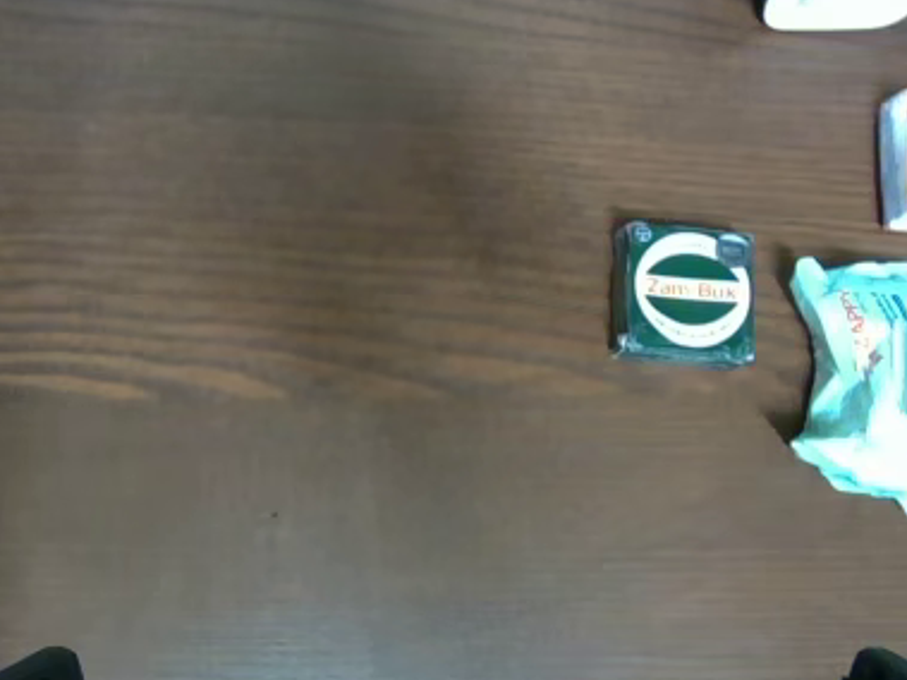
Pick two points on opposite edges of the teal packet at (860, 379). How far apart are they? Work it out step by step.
Actual span ≈ 11.1 cm
Opposite edges: (860, 264), (860, 492)
Span in pixels = 492 - 264 = 228 px
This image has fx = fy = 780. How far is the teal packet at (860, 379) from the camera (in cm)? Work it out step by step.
Distance from the camera = focal length · actual span / span in pixels = 780 · 11.1 / 228 = 38.0 cm
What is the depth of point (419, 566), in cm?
35.7
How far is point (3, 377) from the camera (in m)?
0.352
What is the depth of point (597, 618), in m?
0.361
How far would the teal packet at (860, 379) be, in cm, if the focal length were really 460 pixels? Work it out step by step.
Distance from the camera = focal length · actual span / span in pixels = 460 · 11.1 / 228 = 22.4 cm
